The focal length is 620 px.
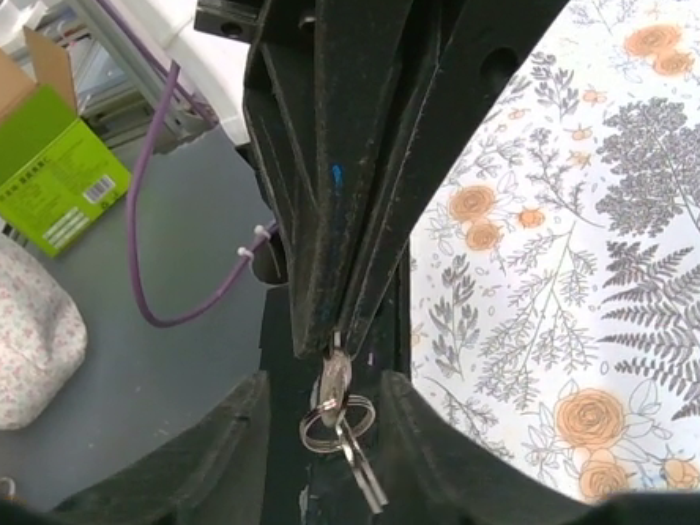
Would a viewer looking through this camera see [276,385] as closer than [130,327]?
Yes

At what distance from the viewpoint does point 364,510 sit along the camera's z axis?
396 millimetres

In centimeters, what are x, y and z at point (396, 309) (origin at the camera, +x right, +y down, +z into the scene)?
(3.6, 3.8, 48.9)

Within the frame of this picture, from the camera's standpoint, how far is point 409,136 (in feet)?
0.440

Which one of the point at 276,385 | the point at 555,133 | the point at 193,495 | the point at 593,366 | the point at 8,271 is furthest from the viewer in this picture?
the point at 8,271

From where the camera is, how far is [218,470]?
0.084 metres

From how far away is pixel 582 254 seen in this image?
45.1cm

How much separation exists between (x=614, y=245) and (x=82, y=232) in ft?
2.051

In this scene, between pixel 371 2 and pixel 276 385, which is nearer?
pixel 371 2

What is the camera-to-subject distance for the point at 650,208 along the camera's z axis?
0.453 metres

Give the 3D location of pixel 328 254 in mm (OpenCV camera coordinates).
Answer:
(-5, -2, 143)

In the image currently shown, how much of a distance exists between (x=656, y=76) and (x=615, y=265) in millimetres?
199

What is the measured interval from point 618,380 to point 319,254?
30.3 centimetres

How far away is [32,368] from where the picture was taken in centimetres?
57.0

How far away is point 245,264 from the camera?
0.604m

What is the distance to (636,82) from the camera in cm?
53.7

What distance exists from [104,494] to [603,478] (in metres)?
0.341

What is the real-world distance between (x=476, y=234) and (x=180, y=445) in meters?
0.434

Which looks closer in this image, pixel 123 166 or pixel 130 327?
pixel 130 327

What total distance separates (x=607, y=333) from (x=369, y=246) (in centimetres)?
31.2

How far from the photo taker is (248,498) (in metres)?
0.093

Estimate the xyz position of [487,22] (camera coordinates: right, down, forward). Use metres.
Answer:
(0.027, -0.046, 0.123)

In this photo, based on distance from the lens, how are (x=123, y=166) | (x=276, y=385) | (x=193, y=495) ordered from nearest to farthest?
(x=193, y=495) < (x=276, y=385) < (x=123, y=166)
